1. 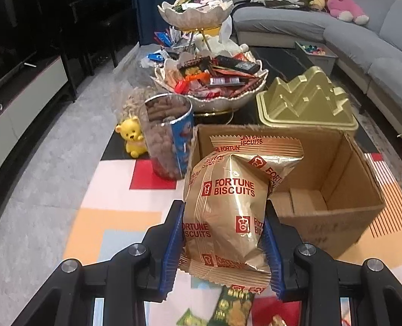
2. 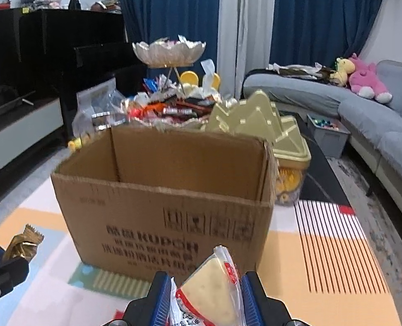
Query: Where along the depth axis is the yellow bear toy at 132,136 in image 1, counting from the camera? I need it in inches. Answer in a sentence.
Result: The yellow bear toy at 132,136 in image 1 is at a depth of 18.7 inches.
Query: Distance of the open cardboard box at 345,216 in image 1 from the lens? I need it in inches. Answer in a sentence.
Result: The camera's distance to the open cardboard box at 345,216 in image 1 comes out to 8.1 inches.
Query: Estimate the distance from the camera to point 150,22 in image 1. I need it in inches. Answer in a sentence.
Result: From where the picture was taken, point 150,22 in image 1 is about 84.7 inches away.
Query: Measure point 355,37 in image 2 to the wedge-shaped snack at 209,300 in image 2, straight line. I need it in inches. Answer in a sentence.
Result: The Euclidean distance from point 355,37 in image 2 to the wedge-shaped snack at 209,300 in image 2 measures 116.9 inches.
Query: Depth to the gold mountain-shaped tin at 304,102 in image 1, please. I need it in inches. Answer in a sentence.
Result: Judging by eye, the gold mountain-shaped tin at 304,102 in image 1 is 15.0 inches from the camera.
